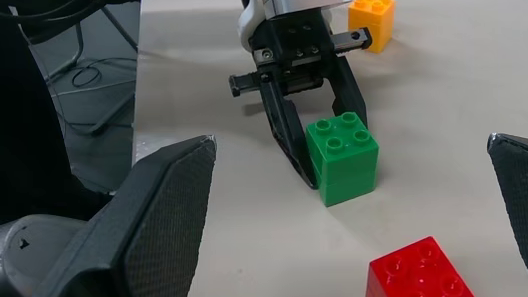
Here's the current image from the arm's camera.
(1) Does the green cube at [343, 149] stretch wider than 20 mm?
Solution: Yes
(2) Tell me the distance from the viewpoint to the green cube at [343, 149].
Solution: 199 mm
